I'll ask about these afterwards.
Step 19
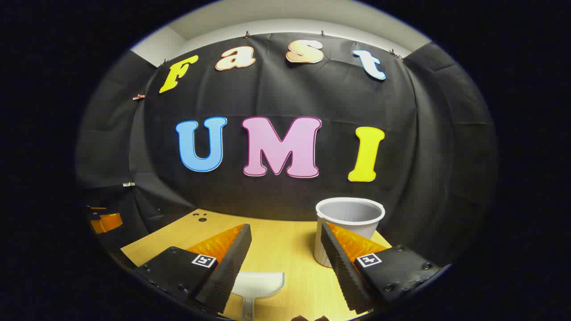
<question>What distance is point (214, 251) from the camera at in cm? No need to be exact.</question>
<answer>8 cm from the camera.</answer>
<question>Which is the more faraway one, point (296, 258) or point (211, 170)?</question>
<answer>Point (211, 170), it's more distant.</answer>
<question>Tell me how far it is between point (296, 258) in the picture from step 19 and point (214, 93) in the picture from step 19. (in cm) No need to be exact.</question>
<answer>Close to 92 cm.</answer>
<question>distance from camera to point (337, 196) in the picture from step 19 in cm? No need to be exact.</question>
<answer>Roughly 64 cm.</answer>
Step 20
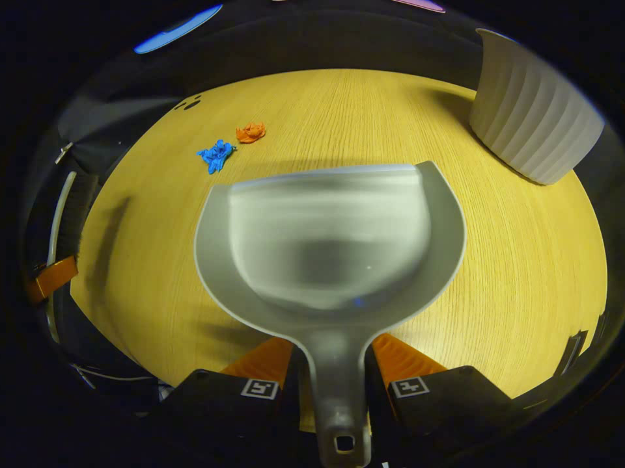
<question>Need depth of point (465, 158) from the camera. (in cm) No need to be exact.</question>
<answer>Point (465, 158) sits about 19 cm away.</answer>
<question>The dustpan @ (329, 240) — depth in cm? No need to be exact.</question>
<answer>I'd estimate 16 cm.</answer>
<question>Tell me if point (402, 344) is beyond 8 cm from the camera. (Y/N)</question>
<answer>Y</answer>
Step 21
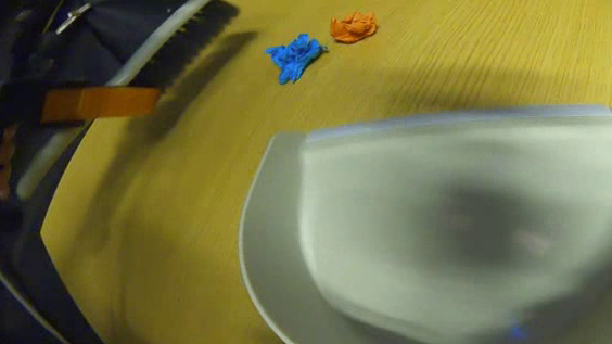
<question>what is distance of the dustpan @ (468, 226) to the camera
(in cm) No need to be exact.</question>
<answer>15 cm or so.</answer>
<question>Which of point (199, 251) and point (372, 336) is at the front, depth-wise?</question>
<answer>Closer: point (372, 336)</answer>
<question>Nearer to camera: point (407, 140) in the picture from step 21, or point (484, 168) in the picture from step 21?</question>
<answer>Closer: point (484, 168) in the picture from step 21</answer>
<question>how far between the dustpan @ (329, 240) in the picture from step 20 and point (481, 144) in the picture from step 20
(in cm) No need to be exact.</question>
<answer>About 27 cm apart.</answer>
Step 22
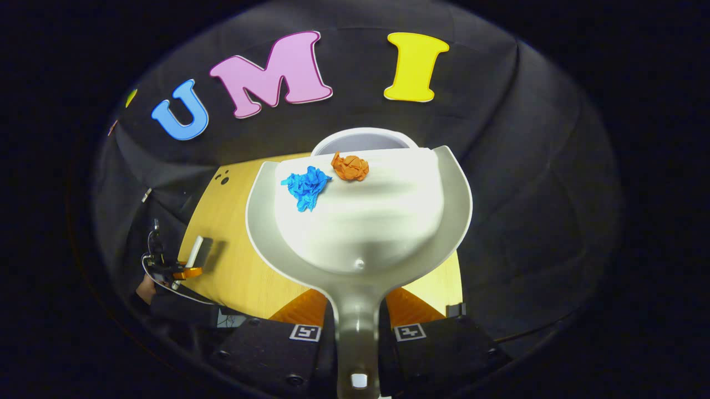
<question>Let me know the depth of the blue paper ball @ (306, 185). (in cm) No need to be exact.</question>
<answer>Close to 18 cm.</answer>
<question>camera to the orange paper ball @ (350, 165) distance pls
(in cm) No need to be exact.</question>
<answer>About 17 cm from the camera.</answer>
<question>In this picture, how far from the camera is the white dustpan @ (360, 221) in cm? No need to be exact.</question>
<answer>Roughly 16 cm.</answer>
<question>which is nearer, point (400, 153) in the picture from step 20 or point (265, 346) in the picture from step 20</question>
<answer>Looks like point (265, 346) in the picture from step 20.</answer>
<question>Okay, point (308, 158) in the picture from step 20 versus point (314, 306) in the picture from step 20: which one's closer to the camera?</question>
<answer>Point (314, 306) in the picture from step 20.</answer>
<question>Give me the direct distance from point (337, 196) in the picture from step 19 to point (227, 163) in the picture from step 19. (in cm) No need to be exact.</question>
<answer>Straight line: 56 cm.</answer>
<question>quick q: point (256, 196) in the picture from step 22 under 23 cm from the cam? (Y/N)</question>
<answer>Y</answer>
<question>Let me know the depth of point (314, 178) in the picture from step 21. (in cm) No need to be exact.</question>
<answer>21 cm from the camera.</answer>
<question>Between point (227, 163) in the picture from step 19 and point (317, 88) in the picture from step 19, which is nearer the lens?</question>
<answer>I'd say point (317, 88) in the picture from step 19.</answer>
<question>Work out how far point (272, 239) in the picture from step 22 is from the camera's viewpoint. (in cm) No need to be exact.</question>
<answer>Looks like 14 cm.</answer>
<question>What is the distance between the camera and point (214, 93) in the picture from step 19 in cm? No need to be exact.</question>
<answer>58 cm from the camera.</answer>
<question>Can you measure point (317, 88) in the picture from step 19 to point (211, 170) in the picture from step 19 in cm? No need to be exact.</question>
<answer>My estimate is 68 cm.</answer>
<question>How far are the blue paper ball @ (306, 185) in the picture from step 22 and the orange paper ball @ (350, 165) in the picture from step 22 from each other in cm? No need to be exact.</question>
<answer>About 5 cm apart.</answer>
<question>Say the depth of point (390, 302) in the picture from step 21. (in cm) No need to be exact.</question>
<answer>Close to 15 cm.</answer>
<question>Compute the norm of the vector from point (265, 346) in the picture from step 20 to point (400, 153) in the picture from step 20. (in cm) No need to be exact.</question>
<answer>My estimate is 24 cm.</answer>
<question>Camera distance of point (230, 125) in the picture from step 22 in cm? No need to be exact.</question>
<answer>It's about 40 cm away.</answer>
